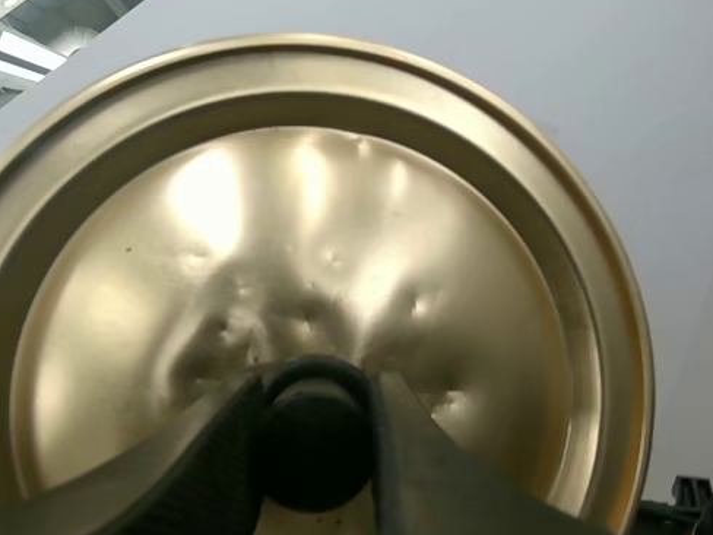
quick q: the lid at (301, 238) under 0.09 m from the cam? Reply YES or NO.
NO
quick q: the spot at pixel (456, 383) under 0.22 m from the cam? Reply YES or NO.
YES
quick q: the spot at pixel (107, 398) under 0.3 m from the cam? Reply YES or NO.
YES
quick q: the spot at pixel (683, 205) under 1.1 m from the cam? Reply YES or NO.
YES
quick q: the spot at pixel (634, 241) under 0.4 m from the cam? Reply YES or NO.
NO
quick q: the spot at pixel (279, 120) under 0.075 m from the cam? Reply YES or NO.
NO
